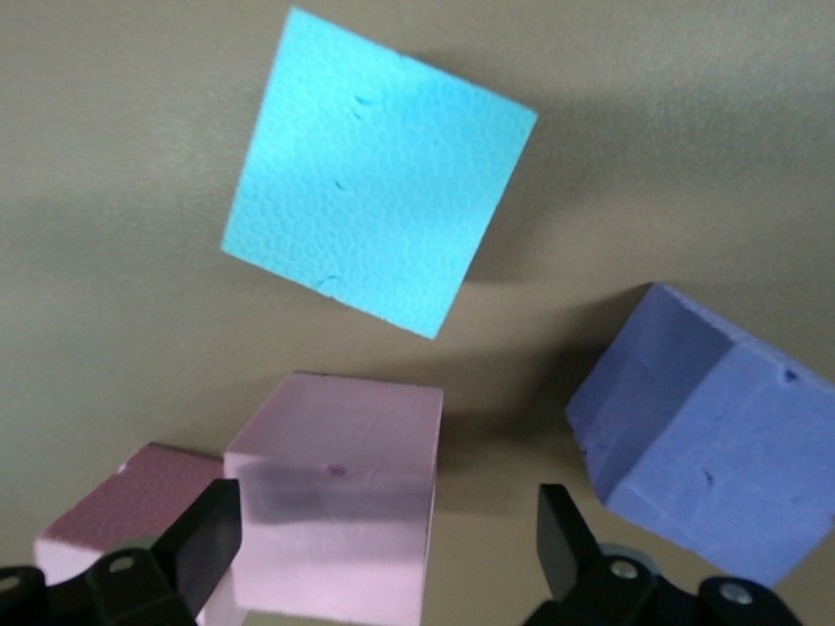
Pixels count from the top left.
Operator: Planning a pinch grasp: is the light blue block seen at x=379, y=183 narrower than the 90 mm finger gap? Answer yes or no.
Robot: yes
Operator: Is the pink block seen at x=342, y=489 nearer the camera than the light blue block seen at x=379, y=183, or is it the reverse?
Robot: the light blue block
